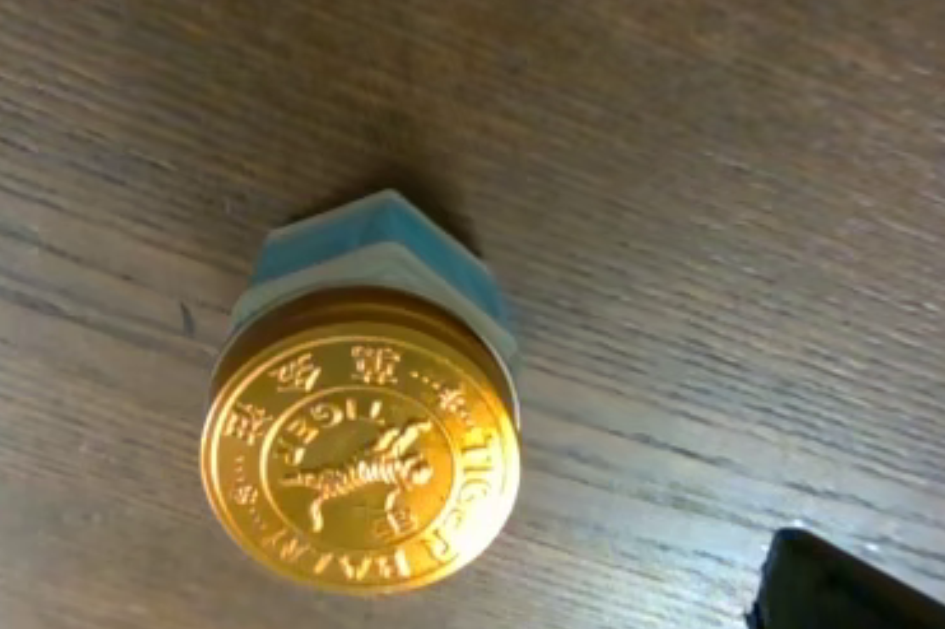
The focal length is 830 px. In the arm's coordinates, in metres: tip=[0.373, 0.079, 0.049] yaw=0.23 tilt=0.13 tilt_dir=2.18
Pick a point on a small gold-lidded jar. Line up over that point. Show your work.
Small gold-lidded jar: pixel (360, 474)
Going straight down, the gripper lands at: (362, 534)
Offset right in the image ≈ -0.001 m
Offset up in the image ≈ 0.009 m
Image right, in the arm's axes = (cos(yaw), sin(yaw)) = (cos(0.23), sin(0.23)) = (0.974, 0.228)
Image up, in the arm's axes = (-sin(yaw), cos(yaw)) = (-0.228, 0.974)
Move = offset right * image right + offset up * image up = -0.001 * (0.974, 0.228) + 0.009 * (-0.228, 0.974) = (-0.003, 0.009) m
New position = tip + move = (0.373, 0.079) + (-0.003, 0.009) = (0.370, 0.088) m
Distance to move = sqrt((-0.003)^2 + 0.009^2) = 0.009 m
Lined up before the move (within 0.02 m)? 0.009 < 0.02, so yes
